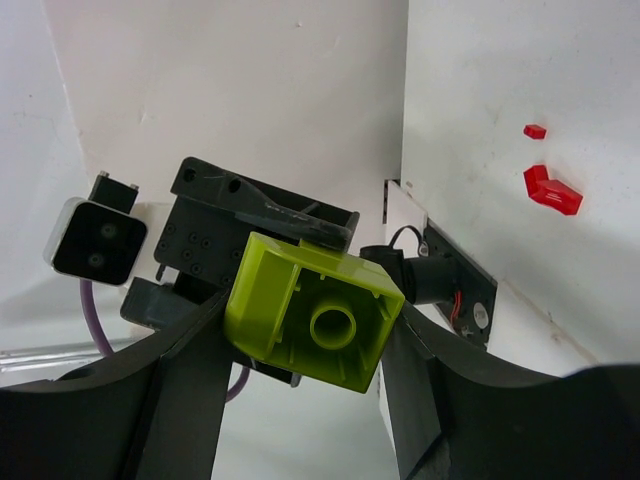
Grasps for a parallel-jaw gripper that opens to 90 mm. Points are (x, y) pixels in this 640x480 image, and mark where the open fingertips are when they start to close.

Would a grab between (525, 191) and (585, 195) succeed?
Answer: No

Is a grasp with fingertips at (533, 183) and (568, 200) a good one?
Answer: No

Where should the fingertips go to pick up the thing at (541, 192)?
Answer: [[539, 212], [560, 167]]

